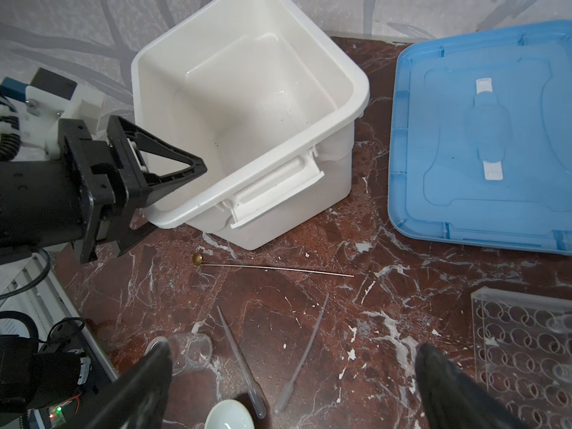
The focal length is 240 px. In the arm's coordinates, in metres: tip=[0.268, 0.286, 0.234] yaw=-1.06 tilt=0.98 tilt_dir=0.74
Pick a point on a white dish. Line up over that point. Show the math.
White dish: pixel (228, 415)
Spot straight below the gripper: (350, 350)
Offset right in the picture ≈ -0.146 m
Offset up in the picture ≈ -0.062 m
Picture right, in the arm's axes = (cos(yaw), sin(yaw)) = (cos(-1.06), sin(-1.06)) = (0.489, -0.872)
Picture up, in the arm's axes = (-sin(yaw), cos(yaw)) = (0.872, 0.489)
Move = offset right · picture right + offset up · picture up = -0.146 · (0.489, -0.872) + (-0.062) · (0.872, 0.489) = (-0.125, 0.097) m
Target = tip + move = (0.268, 0.286) + (-0.125, 0.097) = (0.143, 0.383) m
Distance to move = √((-0.125)² + 0.097²) = 0.158 m
Lined up before moving (within 0.02 m)? 0.158 ≥ 0.02, so no
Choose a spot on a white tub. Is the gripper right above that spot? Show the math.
White tub: pixel (249, 174)
Spot straight below the gripper: (350, 350)
Offset right in the picture ≈ -0.051 m
Offset up in the picture ≈ 0.128 m
Picture right, in the arm's axes = (cos(yaw), sin(yaw)) = (cos(-1.06), sin(-1.06)) = (0.489, -0.872)
Picture up, in the arm's axes = (-sin(yaw), cos(yaw)) = (0.872, 0.489)
Move = offset right · picture right + offset up · picture up = -0.051 · (0.489, -0.872) + 0.128 · (0.872, 0.489) = (0.087, 0.107) m
Target = tip + move = (0.268, 0.286) + (0.087, 0.107) = (0.355, 0.393) m
Distance to move = √(0.087² + 0.107²) = 0.138 m
Lined up (within 0.02 m)? 0.138 ≥ 0.02, so no
